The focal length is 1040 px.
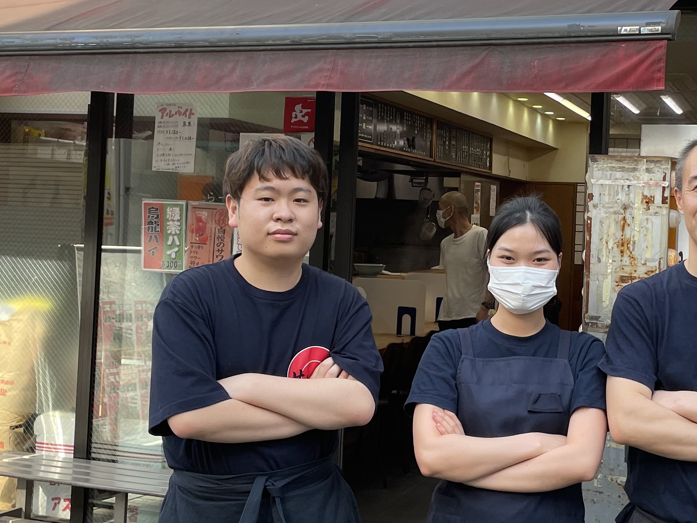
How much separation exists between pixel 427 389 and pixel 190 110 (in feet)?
12.2

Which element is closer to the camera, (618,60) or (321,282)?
(321,282)

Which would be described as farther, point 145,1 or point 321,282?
point 145,1

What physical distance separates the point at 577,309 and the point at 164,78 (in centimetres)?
463

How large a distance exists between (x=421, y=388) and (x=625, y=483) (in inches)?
40.2

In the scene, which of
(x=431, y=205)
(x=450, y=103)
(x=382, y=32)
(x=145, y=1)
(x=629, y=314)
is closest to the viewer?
(x=629, y=314)

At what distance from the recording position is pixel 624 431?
8.25 ft

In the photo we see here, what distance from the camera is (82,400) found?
6345 millimetres

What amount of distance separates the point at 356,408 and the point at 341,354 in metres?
0.17

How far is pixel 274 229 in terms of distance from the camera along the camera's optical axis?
8.97 feet

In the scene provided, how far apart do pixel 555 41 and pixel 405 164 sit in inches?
222

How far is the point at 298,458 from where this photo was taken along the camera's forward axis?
283cm

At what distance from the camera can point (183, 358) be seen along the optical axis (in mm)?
2725

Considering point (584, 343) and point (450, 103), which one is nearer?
point (584, 343)

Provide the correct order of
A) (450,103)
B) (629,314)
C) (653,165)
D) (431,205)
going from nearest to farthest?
(629,314), (653,165), (450,103), (431,205)

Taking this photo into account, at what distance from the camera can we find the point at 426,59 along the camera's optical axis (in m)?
4.01

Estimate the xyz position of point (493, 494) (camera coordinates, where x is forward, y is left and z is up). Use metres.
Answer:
(2.66, -0.37, -0.59)

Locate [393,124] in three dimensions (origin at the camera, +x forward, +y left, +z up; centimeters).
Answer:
(791, -35, 104)

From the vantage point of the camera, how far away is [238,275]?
286 cm

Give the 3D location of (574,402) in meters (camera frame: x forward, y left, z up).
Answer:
(2.68, -0.59, -0.37)

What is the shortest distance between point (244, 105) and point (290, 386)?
3.49 metres

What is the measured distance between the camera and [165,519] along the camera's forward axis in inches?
116

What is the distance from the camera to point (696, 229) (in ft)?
8.28
